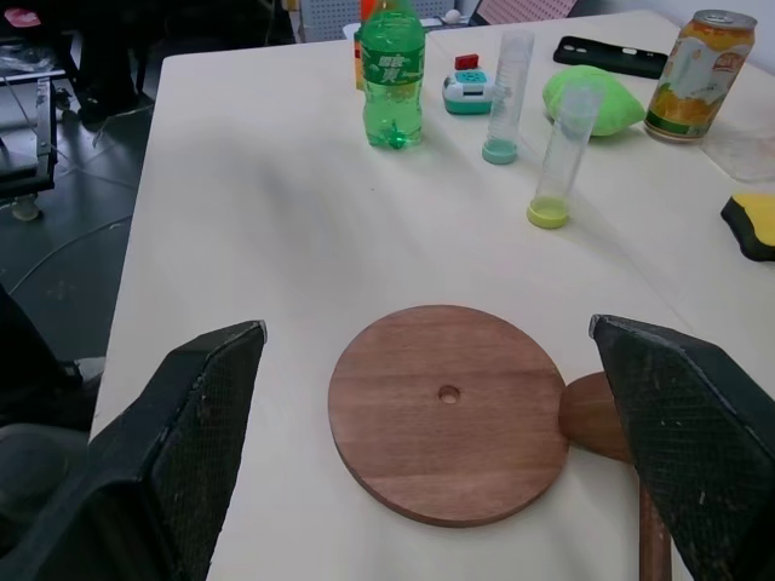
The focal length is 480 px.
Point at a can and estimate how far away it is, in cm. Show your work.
Pixel: (711, 49)
Opposite edges: (669, 60), (728, 90)
Span in the image = sqrt((728 - 669)^2 + (90 - 60)^2) = 66 px
Actual span ≈ 6.3 cm
Depth = focal length * actual span / span in the image = 480 * 6.3 / 66 = 45.8 cm
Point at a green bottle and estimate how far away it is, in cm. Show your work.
Pixel: (391, 33)
Opposite edges: (363, 75), (422, 75)
Span in the image = 422 - 363 = 59 px
Actual span ≈ 5.5 cm
Depth = focal length * actual span / span in the image = 480 * 5.5 / 59 = 44.7 cm
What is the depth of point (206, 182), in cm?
45.5
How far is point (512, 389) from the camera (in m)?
0.285
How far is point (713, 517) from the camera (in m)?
0.066
